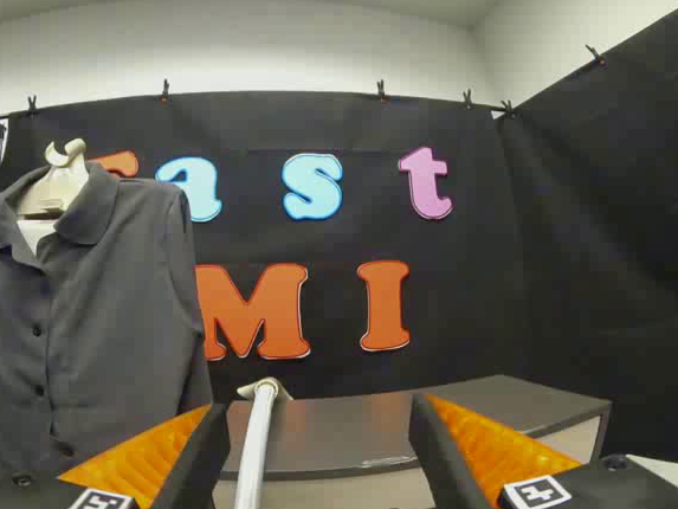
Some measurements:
point x=352, y=257 vs point x=130, y=7 farther: point x=130, y=7
dark grey button-up shirt (x, y): x=69, y=329
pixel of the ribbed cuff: Not visible
distance between point x=144, y=153 and point x=243, y=113 (metres): 0.38
